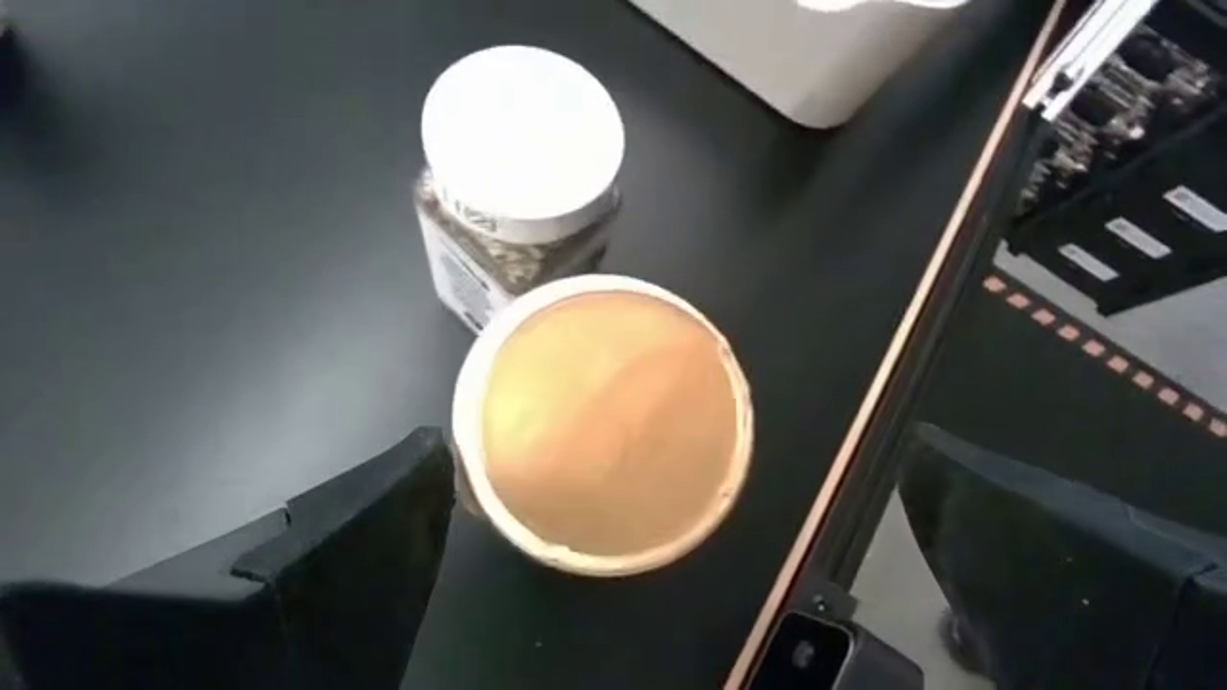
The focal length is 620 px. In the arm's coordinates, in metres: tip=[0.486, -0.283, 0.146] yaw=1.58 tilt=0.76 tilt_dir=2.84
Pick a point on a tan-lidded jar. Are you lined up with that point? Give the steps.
Tan-lidded jar: at (602, 422)
Where the gripper would land if lowered straight down: (651, 477)
Error right in the picture ≈ -0.010 m
Error up in the picture ≈ 0.010 m
Picture right, in the arm's axes = (cos(yaw), sin(yaw)) = (cos(1.58), sin(1.58)) = (-0.009, 1.000)
Picture up, in the arm's axes = (-sin(yaw), cos(yaw)) = (-1.000, -0.009)
Move = error right * picture right + error up * picture up = -0.010 * (-0.009, 1.000) + 0.010 * (-1.000, -0.009) = (-0.010, -0.010) m
Target = tip + move = (0.486, -0.283) + (-0.010, -0.010) = (0.476, -0.293) m
Length of the move = sqrt((-0.010)^2 + (-0.010)^2) = 0.014 m
Lined up (within 0.02 m)? 0.014 < 0.02, so yes
